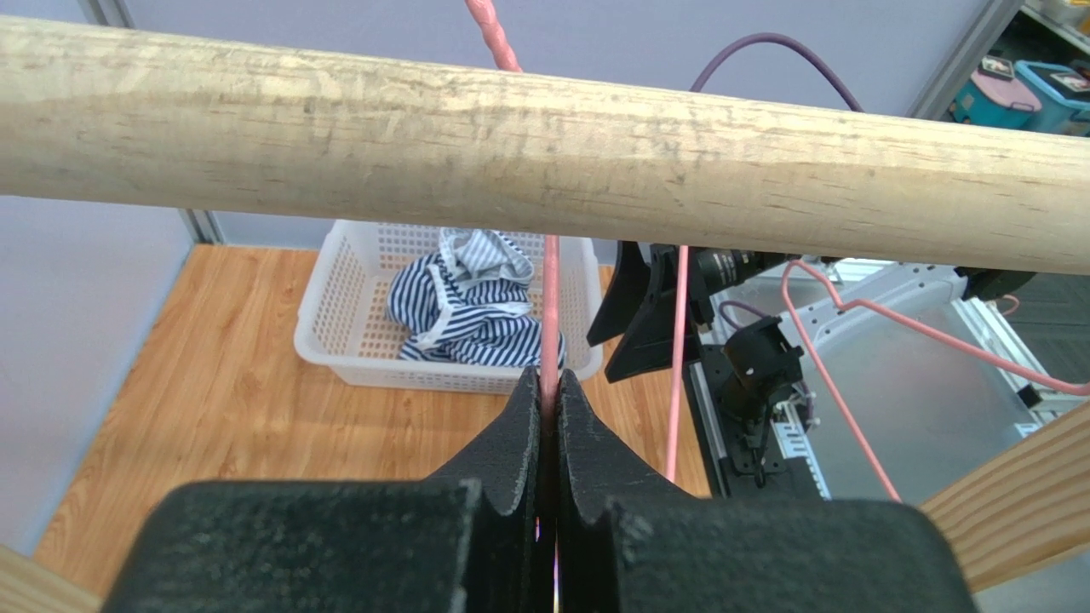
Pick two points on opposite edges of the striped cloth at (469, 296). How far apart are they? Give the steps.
Real size ≈ 18.2 cm
Edge pixels: (389, 292), (528, 300)
Apparent size = √((528 − 389)² + (300 − 292)²) = 139 px
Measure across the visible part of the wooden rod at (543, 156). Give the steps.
Real size ≈ 2.6 cm
Edge pixels: (535, 231), (552, 78)
Apparent size = √((552 − 535)² + (231 − 78)²) = 154 px
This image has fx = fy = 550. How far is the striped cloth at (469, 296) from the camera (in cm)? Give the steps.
Distance from the camera = focal length × real size / apparent size = 550 × 18.2 / 139 = 72.0 cm
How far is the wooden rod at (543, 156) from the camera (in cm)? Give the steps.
Distance from the camera = focal length × real size / apparent size = 550 × 2.6 / 154 = 9.3 cm
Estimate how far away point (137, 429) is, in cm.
61.9
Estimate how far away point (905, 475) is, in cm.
71.5
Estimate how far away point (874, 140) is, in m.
0.099
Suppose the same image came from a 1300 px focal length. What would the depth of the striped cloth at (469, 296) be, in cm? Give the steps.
Distance from the camera = focal length × real size / apparent size = 1300 × 18.2 / 139 = 170.2 cm
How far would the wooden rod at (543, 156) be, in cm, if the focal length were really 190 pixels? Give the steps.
Distance from the camera = focal length × real size / apparent size = 190 × 2.6 / 154 = 3.2 cm
